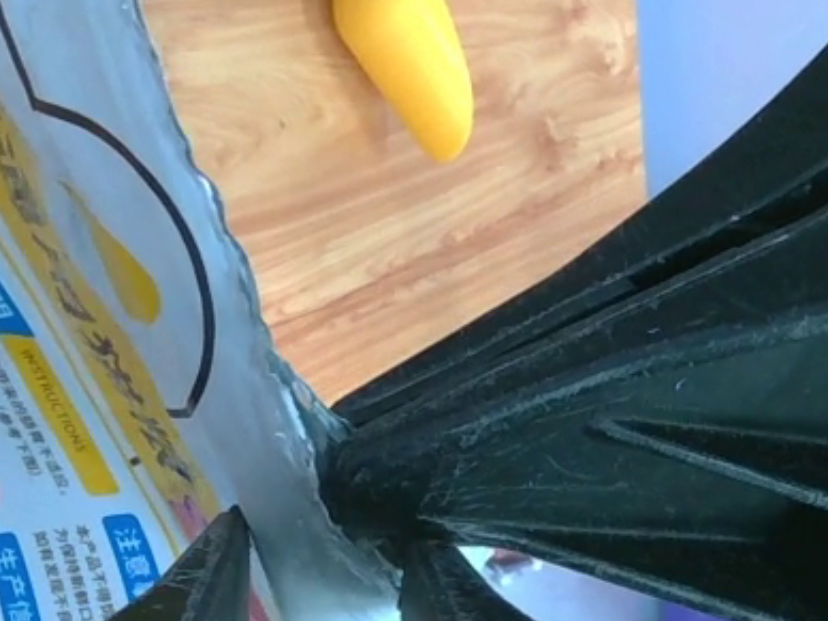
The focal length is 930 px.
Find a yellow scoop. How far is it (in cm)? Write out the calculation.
Position in the image: (393, 22)
Endpoints: (346, 42), (448, 10)
Size in the image = √((448 − 346)² + (42 − 10)²) = 107 px
True size ≈ 5.5 cm
Depth = focal length × true size ÷ size in the image = 930 × 5.5 ÷ 107 = 47.8 cm
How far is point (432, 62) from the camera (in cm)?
48.8
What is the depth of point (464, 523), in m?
0.129
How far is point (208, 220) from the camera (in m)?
0.118
